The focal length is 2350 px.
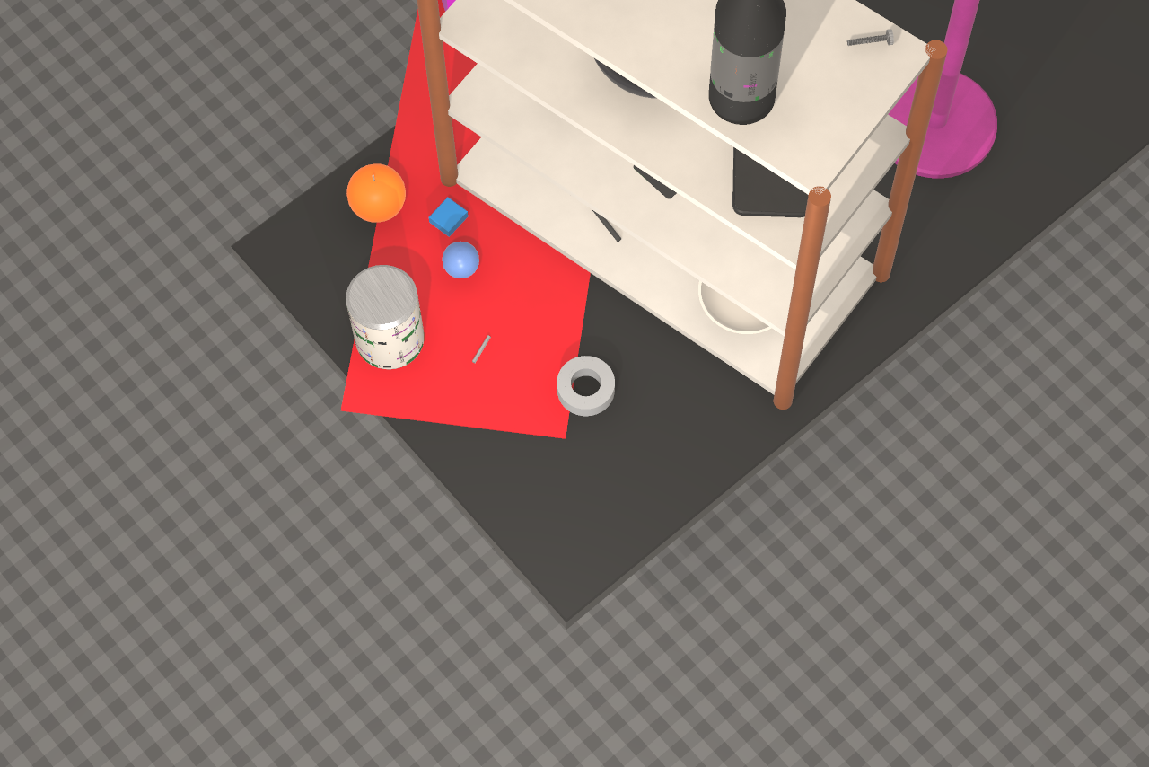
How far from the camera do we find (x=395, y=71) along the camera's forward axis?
12.055ft

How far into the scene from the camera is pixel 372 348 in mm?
2464

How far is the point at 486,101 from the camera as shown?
8.064ft

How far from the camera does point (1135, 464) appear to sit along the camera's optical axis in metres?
3.400

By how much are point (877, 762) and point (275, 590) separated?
878 millimetres

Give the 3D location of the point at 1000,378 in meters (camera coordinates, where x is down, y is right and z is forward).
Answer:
(-0.007, 0.626, 3.456)

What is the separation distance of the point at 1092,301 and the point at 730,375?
117.1 cm

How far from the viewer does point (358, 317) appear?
241.8cm

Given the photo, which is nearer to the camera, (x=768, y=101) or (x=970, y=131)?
(x=768, y=101)

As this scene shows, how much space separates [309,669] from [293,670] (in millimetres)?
21

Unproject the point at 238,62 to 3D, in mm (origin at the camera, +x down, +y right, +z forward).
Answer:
(-503, -527, 3684)

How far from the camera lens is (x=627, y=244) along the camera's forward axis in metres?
2.559

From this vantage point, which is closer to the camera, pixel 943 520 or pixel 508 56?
pixel 508 56

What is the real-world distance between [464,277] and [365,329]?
0.160m

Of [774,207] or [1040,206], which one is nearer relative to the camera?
[774,207]

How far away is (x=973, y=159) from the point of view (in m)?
2.593

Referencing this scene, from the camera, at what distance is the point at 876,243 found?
101.15 inches
